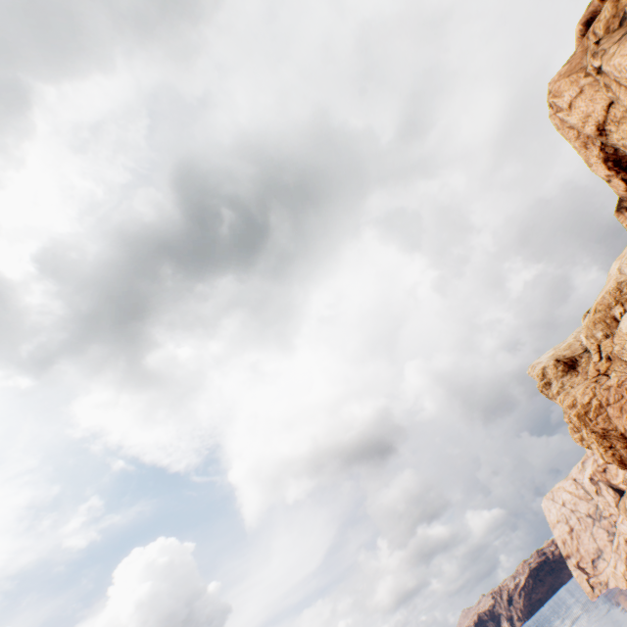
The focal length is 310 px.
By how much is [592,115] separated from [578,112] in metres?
0.56

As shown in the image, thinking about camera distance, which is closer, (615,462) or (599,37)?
(599,37)

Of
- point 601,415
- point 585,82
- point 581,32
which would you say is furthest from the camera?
point 601,415

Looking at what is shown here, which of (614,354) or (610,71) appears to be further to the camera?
(614,354)

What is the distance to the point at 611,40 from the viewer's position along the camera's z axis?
11.4 meters

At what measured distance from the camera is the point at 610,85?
11117 millimetres

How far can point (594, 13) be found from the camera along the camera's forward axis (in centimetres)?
1614

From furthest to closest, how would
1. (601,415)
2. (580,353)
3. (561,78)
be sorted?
(580,353) > (601,415) > (561,78)

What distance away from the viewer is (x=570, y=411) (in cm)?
5588

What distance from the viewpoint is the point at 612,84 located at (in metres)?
11.0

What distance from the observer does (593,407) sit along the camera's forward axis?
163 feet

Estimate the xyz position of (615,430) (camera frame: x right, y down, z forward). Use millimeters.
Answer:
(45431, 17598, 47125)

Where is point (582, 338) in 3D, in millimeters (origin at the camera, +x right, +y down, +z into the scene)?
(49753, 4622, 58000)

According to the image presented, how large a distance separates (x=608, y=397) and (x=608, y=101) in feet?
174

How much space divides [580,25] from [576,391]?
5812 centimetres

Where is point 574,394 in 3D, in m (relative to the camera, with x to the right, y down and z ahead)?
(46.14, 14.28, 55.41)

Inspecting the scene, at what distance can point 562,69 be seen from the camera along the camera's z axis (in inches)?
599

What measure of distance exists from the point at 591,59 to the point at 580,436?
212ft

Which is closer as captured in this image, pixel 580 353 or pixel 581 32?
pixel 581 32

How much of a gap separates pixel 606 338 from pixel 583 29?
55.1 m

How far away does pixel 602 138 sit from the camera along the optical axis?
14016 millimetres

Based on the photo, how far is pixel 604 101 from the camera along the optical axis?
12578 mm

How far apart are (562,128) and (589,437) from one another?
58.9m
